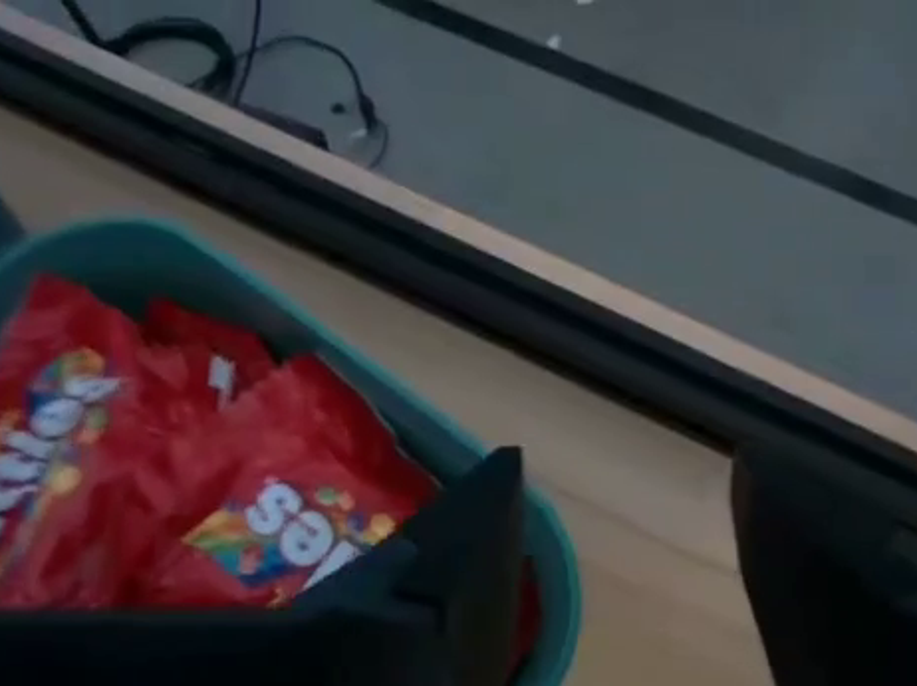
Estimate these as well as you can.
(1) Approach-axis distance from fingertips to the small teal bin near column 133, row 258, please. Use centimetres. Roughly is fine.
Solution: 6 centimetres
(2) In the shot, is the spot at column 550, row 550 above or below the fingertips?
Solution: Below
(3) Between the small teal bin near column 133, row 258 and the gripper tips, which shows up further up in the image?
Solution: The small teal bin near column 133, row 258
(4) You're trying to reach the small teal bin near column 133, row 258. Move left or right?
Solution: Left
